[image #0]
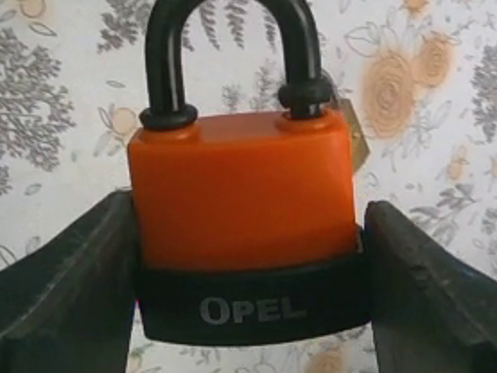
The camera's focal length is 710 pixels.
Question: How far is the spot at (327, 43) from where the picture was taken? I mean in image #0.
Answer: About 12.6 inches.

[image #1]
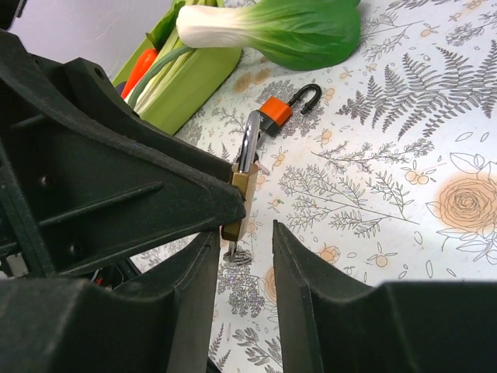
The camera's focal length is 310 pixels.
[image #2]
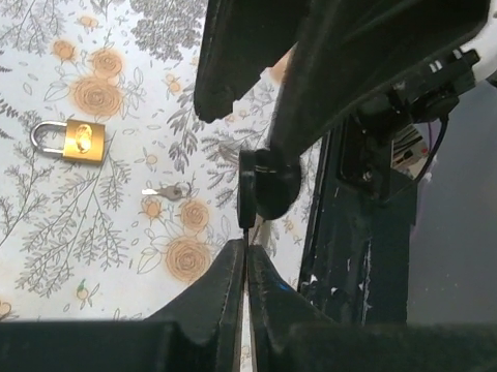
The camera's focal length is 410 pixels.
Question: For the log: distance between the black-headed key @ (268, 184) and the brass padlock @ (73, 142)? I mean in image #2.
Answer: About 10.4 inches.

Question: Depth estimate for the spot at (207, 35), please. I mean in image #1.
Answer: About 15.7 inches.

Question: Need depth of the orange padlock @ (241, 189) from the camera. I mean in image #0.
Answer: About 5.0 inches.

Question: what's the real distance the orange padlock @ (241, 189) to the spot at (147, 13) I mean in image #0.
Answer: About 5.8 inches.

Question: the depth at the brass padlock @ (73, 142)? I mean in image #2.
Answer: About 13.3 inches.

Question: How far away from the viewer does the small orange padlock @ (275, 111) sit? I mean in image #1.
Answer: About 14.9 inches.

